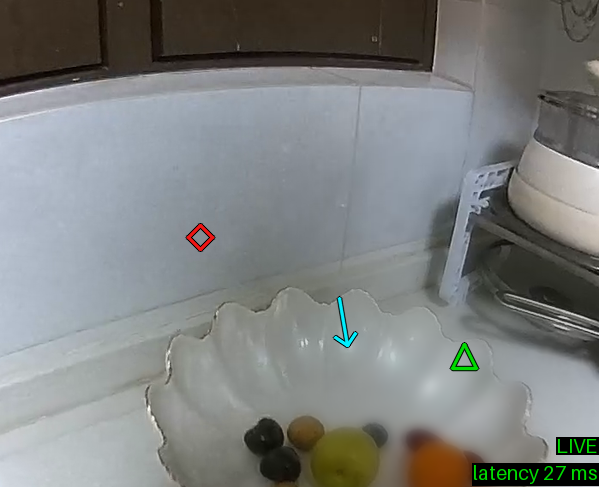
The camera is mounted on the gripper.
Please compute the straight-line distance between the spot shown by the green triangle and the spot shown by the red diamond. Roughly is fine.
About 25 cm
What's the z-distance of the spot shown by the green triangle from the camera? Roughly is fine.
About 43 cm
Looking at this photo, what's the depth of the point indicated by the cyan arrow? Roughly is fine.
About 46 cm
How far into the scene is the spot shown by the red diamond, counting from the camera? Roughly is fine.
About 45 cm
